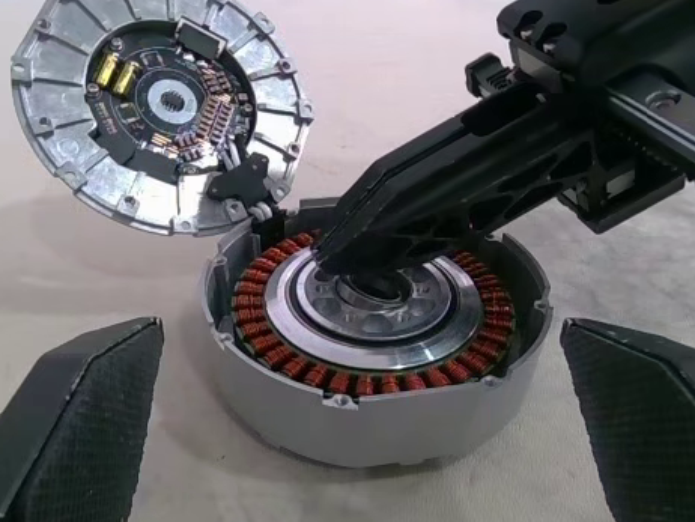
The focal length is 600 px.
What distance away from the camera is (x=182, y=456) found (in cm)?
14.9

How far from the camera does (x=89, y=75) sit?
0.176 meters

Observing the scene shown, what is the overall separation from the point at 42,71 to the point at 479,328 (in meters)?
0.143

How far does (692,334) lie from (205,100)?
0.584 feet

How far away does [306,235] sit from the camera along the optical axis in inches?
7.55

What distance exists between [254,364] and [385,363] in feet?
0.105

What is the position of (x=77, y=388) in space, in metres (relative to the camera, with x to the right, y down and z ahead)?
(-0.033, 0.015, 0.069)

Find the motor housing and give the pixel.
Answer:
[373, 337]

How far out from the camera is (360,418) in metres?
0.132

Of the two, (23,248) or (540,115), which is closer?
(540,115)

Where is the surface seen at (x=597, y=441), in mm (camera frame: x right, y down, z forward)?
(39, 28, 94)

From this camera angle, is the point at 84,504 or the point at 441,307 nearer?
the point at 84,504

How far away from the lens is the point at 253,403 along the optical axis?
0.472ft

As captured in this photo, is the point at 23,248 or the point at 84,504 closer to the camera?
the point at 84,504

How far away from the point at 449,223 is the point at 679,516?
0.295 ft

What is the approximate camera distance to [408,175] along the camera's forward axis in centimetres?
15.2

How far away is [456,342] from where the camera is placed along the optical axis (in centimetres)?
15.2

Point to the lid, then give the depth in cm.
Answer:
(155,95), 18.6 cm

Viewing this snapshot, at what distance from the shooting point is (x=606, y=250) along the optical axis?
0.785 feet
